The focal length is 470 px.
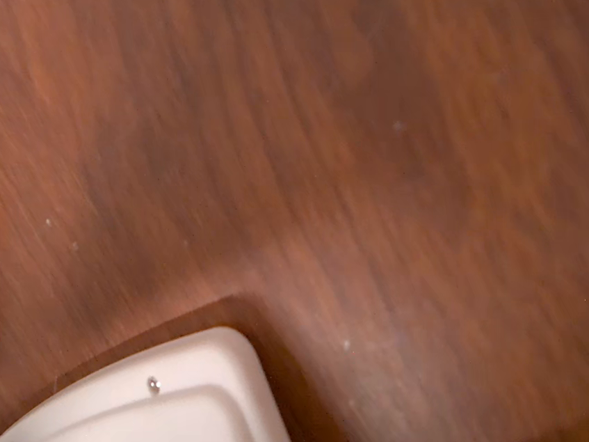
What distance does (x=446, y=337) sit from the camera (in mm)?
84

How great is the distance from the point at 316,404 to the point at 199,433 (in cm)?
2.4

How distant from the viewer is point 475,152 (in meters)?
0.08

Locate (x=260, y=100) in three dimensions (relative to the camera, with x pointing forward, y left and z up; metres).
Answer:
(0.083, 0.007, 0.019)

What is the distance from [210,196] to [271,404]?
0.127 ft

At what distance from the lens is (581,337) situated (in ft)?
0.26

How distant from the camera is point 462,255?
0.08 m

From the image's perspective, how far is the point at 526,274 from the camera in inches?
3.07

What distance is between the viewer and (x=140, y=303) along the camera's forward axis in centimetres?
10.2

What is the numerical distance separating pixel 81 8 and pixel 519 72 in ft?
0.24

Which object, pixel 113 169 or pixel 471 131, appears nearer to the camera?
pixel 471 131

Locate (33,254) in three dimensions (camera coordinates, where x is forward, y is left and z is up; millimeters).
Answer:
(111, 68, -7)

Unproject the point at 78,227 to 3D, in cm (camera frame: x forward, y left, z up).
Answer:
(10.3, 5.1, -0.1)

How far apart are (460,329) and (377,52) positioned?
1.66 inches

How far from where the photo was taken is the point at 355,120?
80 mm

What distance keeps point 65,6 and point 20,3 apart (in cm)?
1.2

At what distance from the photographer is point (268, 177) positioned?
0.283 feet

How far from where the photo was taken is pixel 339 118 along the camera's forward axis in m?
0.08
